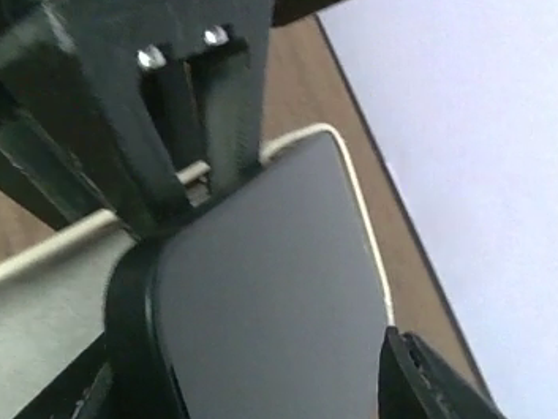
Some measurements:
The estimated depth of pixel (514, 154) from the camera is 56cm.
The distance from the camera to pixel (217, 304) is 10cm.
From the look of it, pixel (359, 179) is 58cm from the camera.
The range from the camera to pixel (301, 332) is 14cm.
